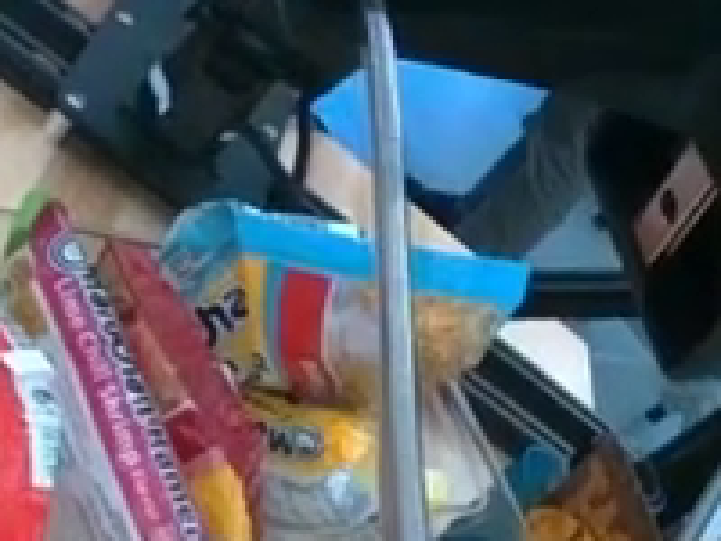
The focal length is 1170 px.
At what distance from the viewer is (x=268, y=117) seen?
681 mm

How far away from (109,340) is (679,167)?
0.19m

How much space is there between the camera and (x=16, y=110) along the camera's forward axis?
58.9 centimetres

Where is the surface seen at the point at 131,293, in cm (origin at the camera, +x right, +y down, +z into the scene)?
(-7.3, 0.8, 36.4)

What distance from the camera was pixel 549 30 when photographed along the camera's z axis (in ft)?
0.49

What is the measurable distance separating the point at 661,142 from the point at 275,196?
0.45 meters

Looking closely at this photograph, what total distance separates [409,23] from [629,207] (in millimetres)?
101

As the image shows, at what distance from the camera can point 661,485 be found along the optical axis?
2.296ft

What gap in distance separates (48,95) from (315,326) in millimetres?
287

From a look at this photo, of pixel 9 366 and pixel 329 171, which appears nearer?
pixel 9 366

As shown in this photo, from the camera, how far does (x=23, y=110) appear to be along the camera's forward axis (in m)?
0.59

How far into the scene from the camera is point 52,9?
0.64 m

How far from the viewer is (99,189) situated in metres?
0.59

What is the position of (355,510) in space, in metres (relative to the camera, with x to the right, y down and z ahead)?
(-0.003, 0.084, 0.405)

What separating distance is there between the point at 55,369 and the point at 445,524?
0.18 m

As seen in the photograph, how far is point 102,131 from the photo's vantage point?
589 mm

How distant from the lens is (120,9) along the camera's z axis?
0.67m

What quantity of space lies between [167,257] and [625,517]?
242 millimetres

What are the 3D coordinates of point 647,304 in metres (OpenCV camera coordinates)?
(0.053, 0.007, 0.225)
